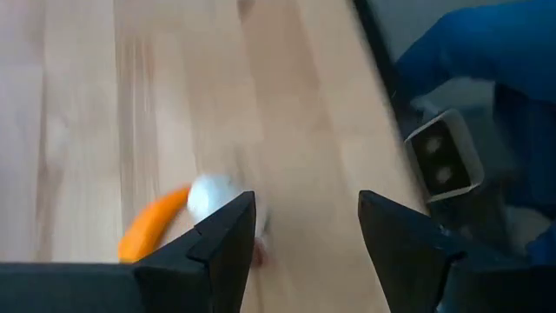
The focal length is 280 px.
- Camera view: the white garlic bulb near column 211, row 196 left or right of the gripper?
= left
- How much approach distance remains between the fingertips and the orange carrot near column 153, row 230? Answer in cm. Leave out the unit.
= 3.4
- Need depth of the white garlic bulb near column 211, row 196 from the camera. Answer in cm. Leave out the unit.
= 14.2
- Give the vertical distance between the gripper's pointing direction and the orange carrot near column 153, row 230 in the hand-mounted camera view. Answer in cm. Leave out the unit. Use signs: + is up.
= -3.3
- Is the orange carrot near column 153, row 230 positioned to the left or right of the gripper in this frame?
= left
